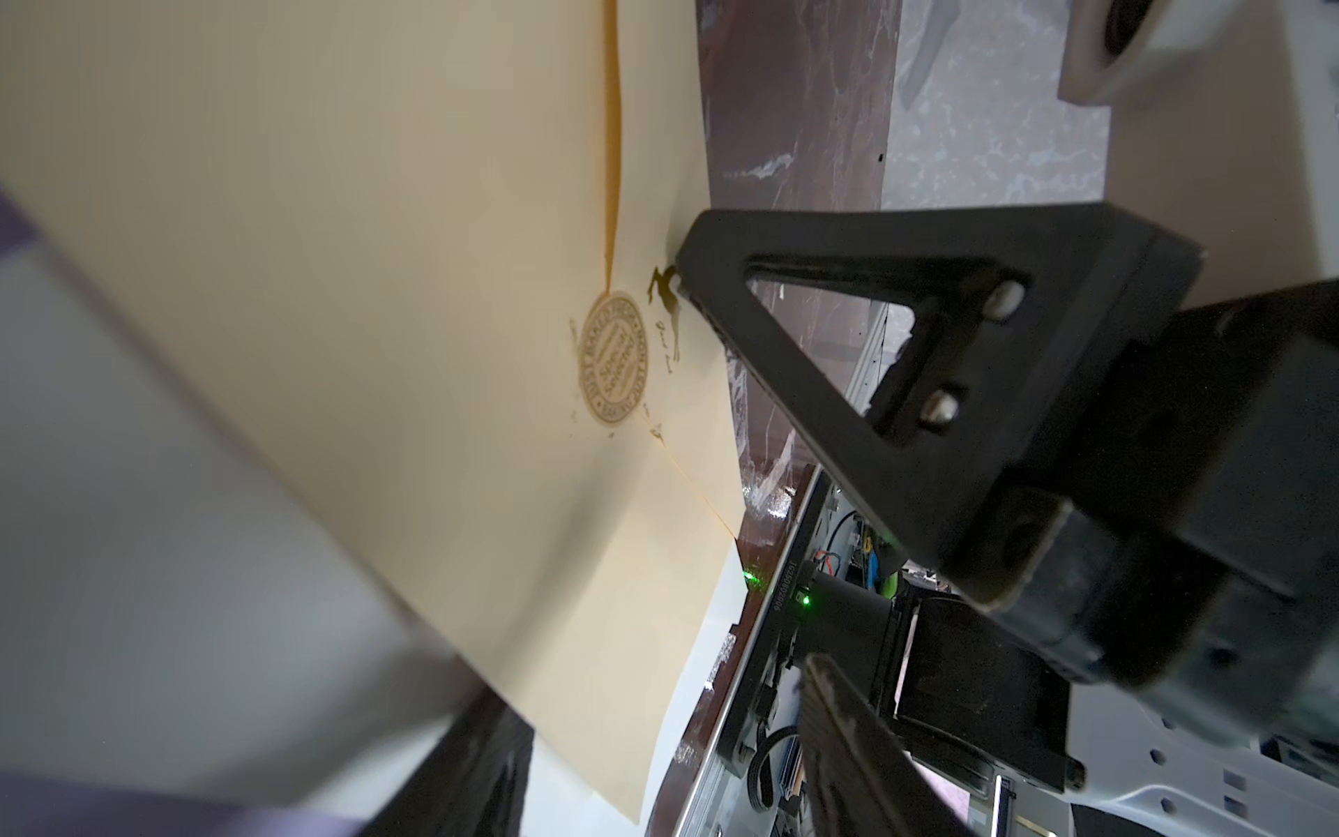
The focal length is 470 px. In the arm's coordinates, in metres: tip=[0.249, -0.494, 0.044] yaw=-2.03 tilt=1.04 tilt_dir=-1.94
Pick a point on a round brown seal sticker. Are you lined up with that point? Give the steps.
Round brown seal sticker: pixel (615, 358)
Going straight down, the gripper lands at: (567, 627)
Offset right in the picture ~ 0.021 m
Offset up in the picture ~ 0.054 m
Picture right, in the arm's axes = (cos(yaw), sin(yaw)) = (cos(-2.03), sin(-2.03)) = (-0.443, -0.896)
Picture up, in the arm's axes = (-sin(yaw), cos(yaw)) = (0.896, -0.443)
Move = offset right * picture right + offset up * picture up = 0.021 * (-0.443, -0.896) + 0.054 * (0.896, -0.443) = (0.039, -0.043) m
Goal = tip + move = (0.249, -0.494) + (0.039, -0.043) = (0.288, -0.537) m
Distance to move = sqrt(0.039**2 + (-0.043)**2) = 0.058 m
Lined up (within 0.02 m)? 0.058 >= 0.02, so no
